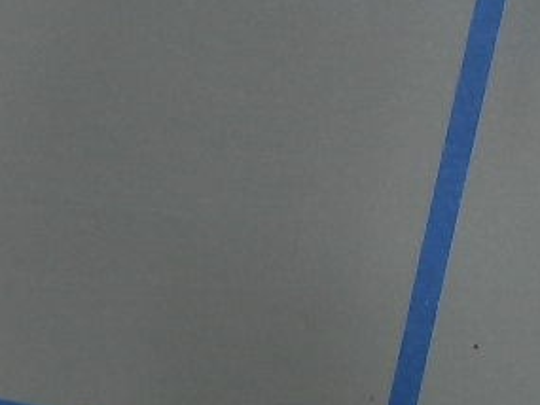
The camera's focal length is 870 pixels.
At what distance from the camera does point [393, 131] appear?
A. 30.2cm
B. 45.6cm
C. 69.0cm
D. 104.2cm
A
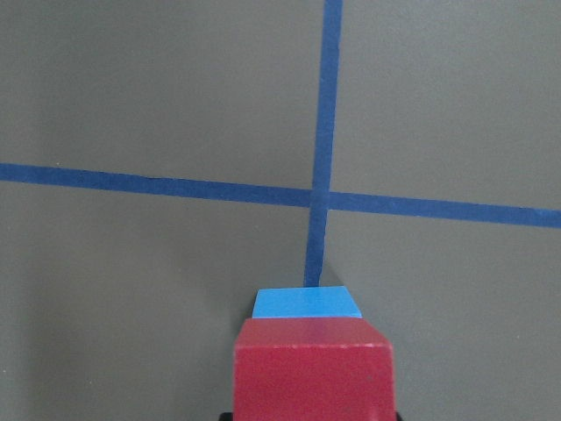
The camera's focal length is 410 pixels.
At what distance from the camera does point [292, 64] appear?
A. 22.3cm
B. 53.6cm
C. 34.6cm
A
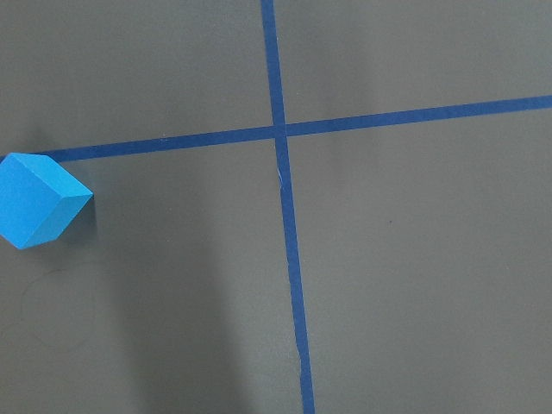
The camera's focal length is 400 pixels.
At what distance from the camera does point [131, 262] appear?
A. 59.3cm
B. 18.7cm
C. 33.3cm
C
